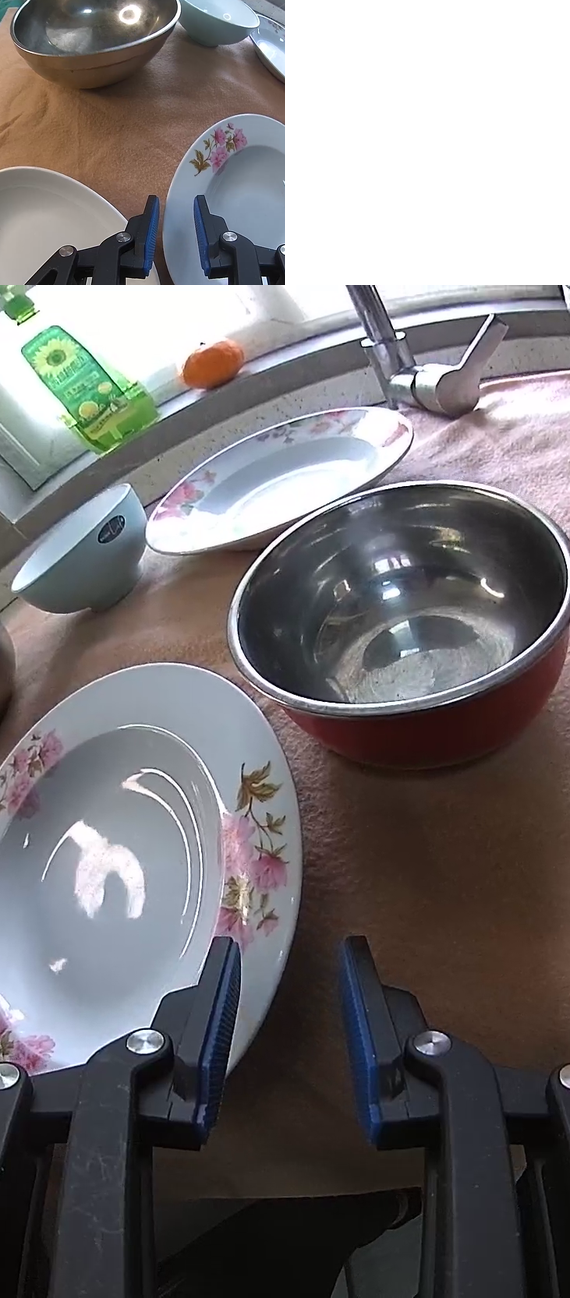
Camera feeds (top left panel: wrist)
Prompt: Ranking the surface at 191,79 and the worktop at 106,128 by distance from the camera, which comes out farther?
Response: The more distant is the surface at 191,79.

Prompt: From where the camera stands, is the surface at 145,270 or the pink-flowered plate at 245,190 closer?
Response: Looks like the surface at 145,270.

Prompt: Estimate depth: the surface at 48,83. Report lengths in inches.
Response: It's roughly 7 in from the lens.

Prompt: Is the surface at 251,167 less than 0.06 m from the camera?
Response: no

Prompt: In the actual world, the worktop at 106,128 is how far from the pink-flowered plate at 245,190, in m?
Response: Around 0.14 m.

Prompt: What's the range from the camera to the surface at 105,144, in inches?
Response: Roughly 6 in.

